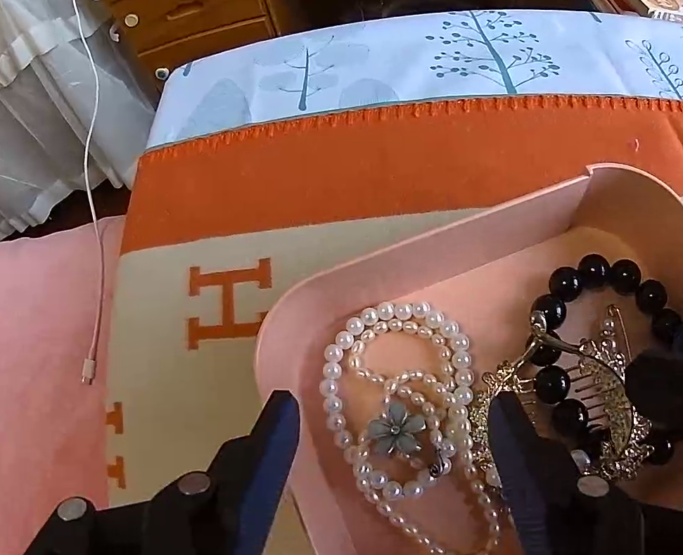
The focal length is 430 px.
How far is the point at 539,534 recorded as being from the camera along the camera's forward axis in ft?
0.209

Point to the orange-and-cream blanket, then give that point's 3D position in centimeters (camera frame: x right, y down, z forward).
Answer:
[221, 182], at (-7.0, -5.4, 23.8)

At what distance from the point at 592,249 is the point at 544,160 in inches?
2.24

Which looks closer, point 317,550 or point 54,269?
point 317,550

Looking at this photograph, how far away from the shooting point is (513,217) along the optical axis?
0.509 feet

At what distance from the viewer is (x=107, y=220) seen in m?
0.451

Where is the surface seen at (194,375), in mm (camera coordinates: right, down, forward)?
(-71, 46, 195)

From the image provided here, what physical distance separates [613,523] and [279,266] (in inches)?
6.99

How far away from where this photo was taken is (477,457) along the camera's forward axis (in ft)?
0.503

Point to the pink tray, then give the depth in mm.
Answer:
[319,295], 159 mm

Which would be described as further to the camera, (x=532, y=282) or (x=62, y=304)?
(x=62, y=304)

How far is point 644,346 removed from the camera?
0.154 meters

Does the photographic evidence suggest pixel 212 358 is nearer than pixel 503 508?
No

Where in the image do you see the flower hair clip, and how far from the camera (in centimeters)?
(397, 430), 15.1 centimeters

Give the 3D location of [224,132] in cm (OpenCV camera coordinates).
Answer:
(-7.4, -9.0, 25.4)

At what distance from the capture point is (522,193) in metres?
0.200

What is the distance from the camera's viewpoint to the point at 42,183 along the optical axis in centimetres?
105.4

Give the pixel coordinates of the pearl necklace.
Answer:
(391,323)

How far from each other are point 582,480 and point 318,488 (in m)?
0.104

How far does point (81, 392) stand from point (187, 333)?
0.781ft

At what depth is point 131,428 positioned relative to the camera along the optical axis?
190 mm
